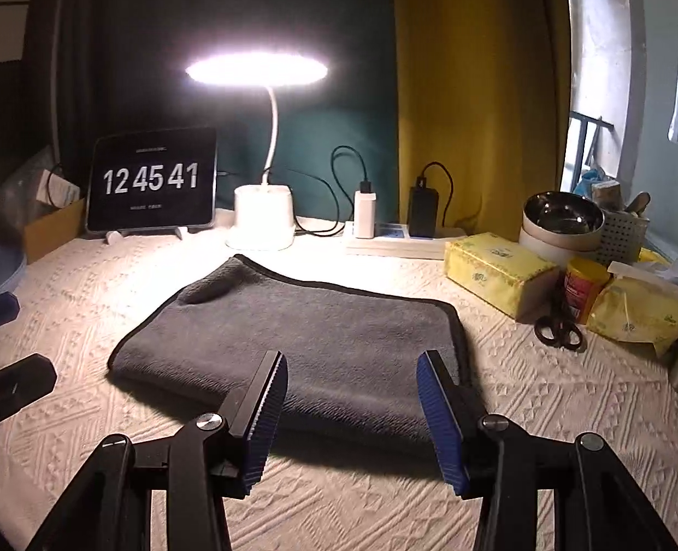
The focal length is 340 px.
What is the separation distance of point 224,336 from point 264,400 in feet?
0.698

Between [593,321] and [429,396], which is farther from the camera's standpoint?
[593,321]

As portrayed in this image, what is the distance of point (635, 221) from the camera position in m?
0.338

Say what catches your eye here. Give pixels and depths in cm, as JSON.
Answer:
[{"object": "towel", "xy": [302, 333], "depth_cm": 29.7}]

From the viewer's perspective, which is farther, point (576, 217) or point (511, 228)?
point (511, 228)

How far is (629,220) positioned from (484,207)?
23.4 centimetres

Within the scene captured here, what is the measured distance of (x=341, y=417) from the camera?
20.0cm

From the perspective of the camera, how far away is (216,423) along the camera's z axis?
75 millimetres

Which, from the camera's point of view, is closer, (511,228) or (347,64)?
(347,64)

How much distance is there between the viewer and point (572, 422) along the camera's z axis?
0.661 ft

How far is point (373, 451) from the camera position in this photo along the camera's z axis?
0.659ft

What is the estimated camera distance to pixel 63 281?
35.6cm

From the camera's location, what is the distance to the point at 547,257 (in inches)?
13.96

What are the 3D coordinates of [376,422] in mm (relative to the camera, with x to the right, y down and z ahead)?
(23, 92, 197)

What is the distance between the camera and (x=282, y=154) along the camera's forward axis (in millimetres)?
509

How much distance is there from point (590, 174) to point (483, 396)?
0.406 meters

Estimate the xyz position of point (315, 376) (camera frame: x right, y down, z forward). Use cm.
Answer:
(-1.8, 7.6, 24.3)

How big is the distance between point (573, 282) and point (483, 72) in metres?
0.303
